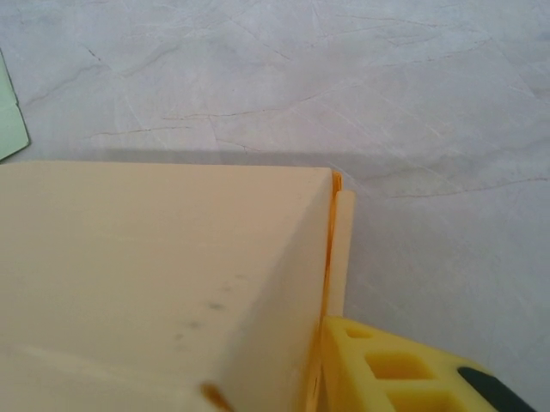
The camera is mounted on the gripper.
Query: In 3D, how far are the fingertips from the green sheet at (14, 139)?
Result: 9.0 inches
